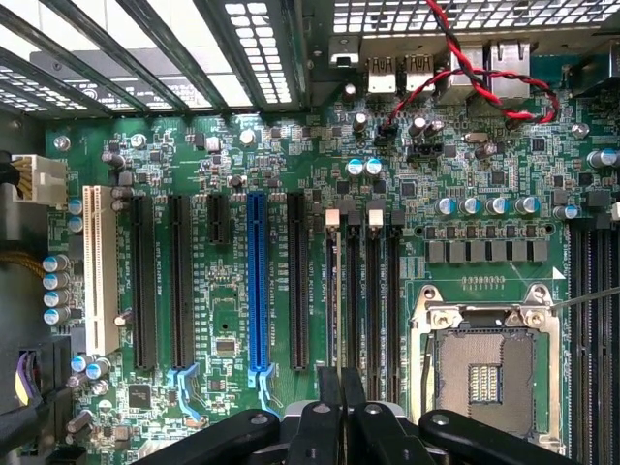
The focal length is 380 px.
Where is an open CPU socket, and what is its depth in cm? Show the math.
Position in the image: (485, 374)
Opposite edges: (411, 368), (560, 367)
Size in pixels = √((560 - 411)² + (368 - 367)²) = 149 px
Real size ≈ 7.6 cm
Depth = focal length × real size / size in pixels = 380 × 7.6 / 149 = 19.4 cm
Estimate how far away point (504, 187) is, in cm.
19.6
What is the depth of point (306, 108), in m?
0.196
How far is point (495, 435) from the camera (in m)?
0.089
